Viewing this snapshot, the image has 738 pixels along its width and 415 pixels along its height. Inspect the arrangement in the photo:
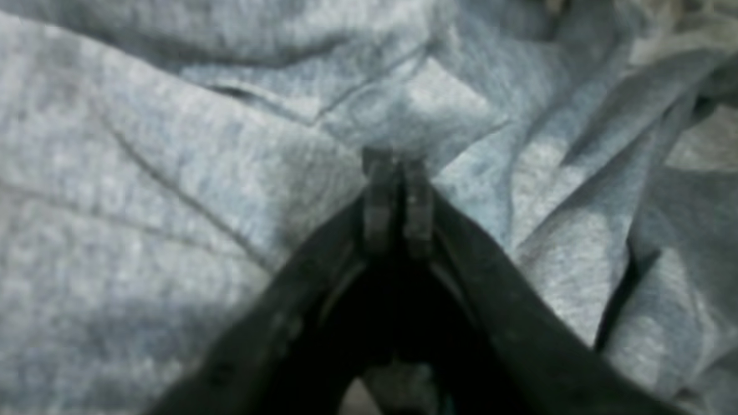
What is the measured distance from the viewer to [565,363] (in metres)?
0.059

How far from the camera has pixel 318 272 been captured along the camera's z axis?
0.269ft

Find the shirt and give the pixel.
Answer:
(109, 194)

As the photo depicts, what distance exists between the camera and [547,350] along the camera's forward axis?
6.2 cm

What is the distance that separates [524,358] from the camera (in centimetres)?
6.0

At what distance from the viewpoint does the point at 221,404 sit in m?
0.058

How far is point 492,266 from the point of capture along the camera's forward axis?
0.080 metres

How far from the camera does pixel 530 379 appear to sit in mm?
57
